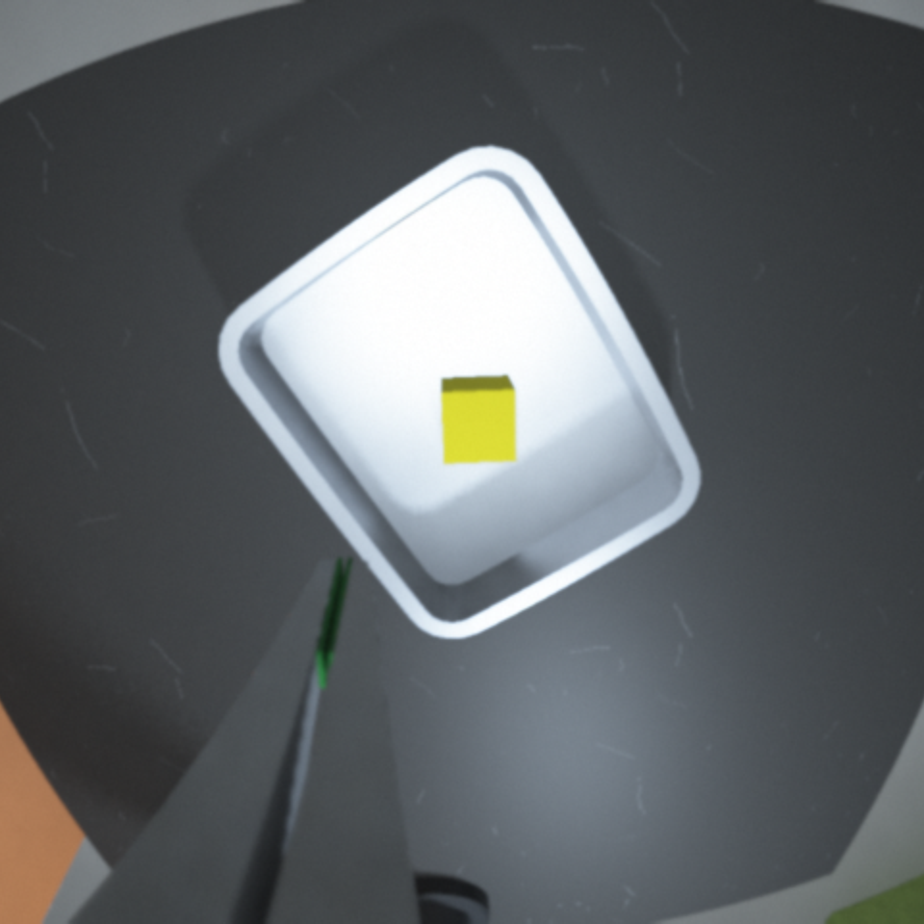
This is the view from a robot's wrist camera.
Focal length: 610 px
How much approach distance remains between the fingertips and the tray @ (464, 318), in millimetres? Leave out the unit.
140

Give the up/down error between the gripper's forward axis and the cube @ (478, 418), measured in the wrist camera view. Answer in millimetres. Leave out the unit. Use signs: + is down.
-3

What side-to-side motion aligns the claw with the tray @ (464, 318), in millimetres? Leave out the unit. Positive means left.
-36

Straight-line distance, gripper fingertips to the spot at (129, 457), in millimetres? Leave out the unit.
199

